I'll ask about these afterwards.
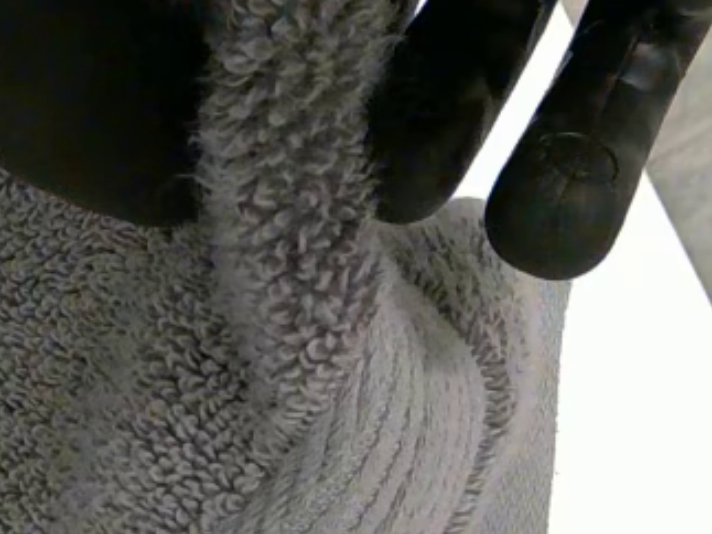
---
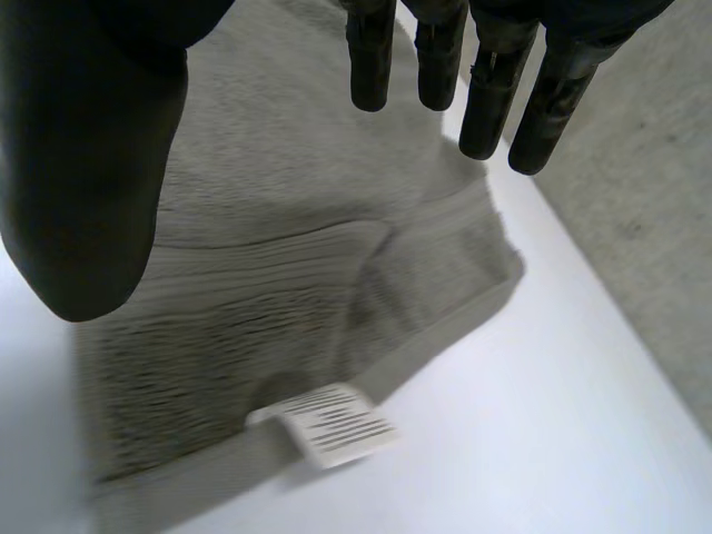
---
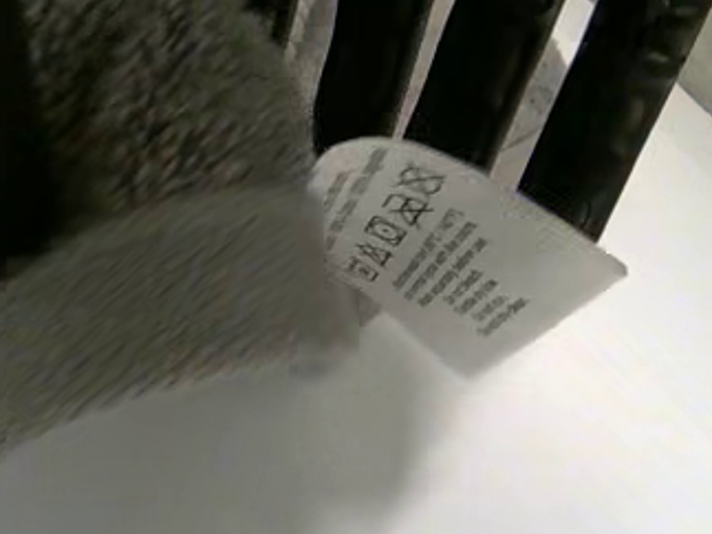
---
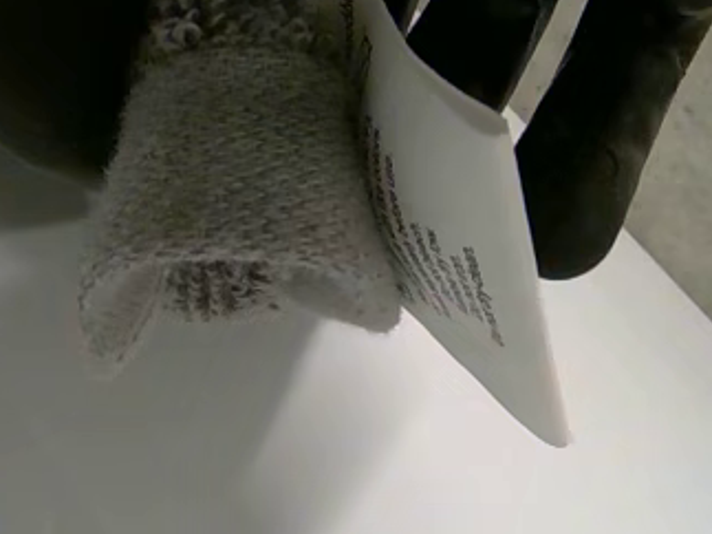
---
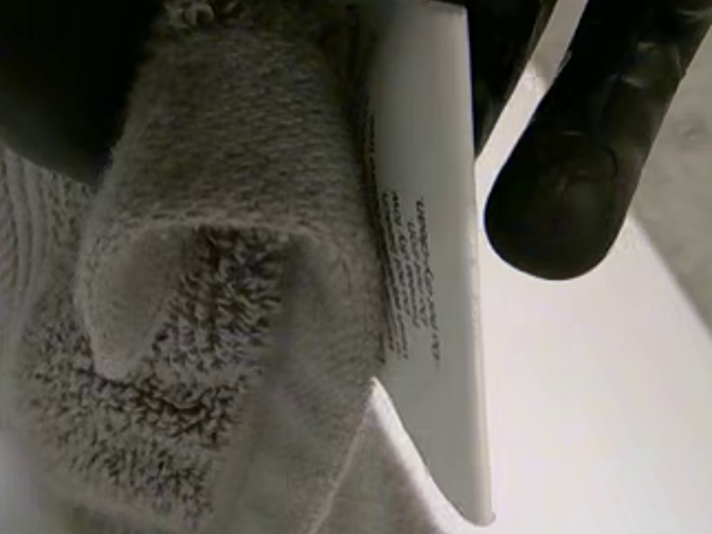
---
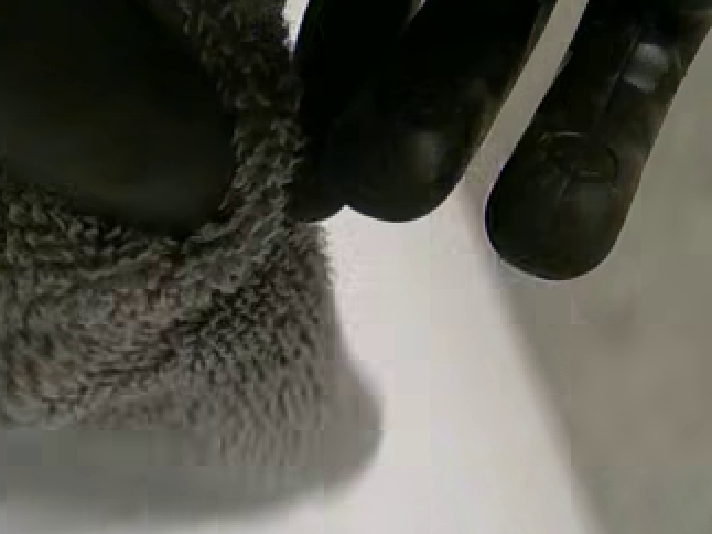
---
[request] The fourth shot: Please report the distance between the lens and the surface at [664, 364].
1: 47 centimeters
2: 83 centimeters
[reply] 1
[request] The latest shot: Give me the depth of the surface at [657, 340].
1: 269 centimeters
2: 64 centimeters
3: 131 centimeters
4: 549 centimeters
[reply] 2
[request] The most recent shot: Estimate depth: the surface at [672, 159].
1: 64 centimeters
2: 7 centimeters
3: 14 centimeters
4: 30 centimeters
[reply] 1
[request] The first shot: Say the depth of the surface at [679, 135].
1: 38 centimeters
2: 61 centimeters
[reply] 2
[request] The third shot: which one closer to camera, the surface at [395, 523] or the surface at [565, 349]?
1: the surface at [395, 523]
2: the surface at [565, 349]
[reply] 1
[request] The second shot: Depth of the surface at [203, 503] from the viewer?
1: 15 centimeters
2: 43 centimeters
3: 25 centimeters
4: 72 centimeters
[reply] 1
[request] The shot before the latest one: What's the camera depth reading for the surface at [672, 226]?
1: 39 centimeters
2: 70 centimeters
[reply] 2
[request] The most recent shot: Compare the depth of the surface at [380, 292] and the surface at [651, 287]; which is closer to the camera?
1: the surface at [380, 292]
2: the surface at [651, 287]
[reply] 1
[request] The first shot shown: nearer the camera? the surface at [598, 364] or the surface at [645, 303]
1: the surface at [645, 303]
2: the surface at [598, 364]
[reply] 2
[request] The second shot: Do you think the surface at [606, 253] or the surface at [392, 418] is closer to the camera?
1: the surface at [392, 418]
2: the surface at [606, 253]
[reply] 1
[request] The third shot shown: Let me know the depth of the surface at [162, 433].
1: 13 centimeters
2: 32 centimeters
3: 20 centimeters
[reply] 1
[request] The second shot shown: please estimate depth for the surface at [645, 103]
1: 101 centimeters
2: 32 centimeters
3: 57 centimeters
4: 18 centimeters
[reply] 3
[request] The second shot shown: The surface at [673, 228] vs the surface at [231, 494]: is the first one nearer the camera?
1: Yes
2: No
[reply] 2
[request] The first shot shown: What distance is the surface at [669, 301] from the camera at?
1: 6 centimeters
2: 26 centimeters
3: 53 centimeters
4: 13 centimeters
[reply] 3
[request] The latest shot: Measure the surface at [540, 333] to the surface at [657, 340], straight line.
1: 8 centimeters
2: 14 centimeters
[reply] 1
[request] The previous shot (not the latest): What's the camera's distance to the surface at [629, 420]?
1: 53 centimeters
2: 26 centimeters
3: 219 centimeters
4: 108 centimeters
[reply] 1
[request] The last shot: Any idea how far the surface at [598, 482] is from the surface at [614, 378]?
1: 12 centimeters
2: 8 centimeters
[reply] 2
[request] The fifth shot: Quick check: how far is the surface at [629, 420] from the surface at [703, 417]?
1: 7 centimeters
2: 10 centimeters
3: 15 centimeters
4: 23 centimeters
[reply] 2
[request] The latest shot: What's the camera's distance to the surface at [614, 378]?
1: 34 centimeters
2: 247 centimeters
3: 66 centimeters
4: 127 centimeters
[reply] 3
